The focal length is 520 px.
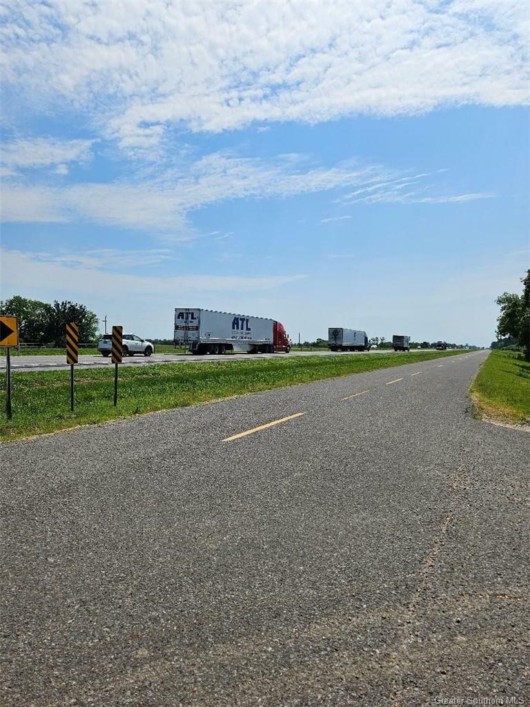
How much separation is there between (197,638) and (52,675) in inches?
31.9

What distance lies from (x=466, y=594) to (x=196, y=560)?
2058 millimetres

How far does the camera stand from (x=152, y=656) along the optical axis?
296 centimetres

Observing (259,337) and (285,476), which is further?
(259,337)

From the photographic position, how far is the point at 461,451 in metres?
8.76

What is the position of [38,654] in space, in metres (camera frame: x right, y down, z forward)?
(-1.29, 1.71, 2.95)

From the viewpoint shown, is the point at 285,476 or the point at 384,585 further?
the point at 285,476

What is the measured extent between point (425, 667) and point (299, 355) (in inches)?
2213

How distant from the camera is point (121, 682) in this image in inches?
108

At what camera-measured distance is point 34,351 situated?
166 feet

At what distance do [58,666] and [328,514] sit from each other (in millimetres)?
3174

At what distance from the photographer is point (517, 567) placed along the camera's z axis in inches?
164

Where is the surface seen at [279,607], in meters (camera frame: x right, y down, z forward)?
(0.10, 1.71, 3.50)

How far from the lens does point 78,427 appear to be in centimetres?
1082

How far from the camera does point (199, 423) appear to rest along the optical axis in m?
11.0

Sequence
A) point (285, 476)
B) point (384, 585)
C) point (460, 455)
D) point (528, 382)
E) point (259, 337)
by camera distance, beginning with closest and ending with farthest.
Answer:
point (384, 585)
point (285, 476)
point (460, 455)
point (528, 382)
point (259, 337)

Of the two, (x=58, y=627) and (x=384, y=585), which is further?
(x=384, y=585)

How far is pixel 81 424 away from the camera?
11.1m

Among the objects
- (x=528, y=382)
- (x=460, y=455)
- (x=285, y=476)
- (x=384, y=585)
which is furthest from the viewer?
(x=528, y=382)

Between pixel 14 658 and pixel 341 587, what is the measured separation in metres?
2.15

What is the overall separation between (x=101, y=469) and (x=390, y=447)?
4.76m

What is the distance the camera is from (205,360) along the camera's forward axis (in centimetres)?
4000

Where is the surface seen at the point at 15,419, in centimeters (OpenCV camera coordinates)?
(-564, 149, 1176)
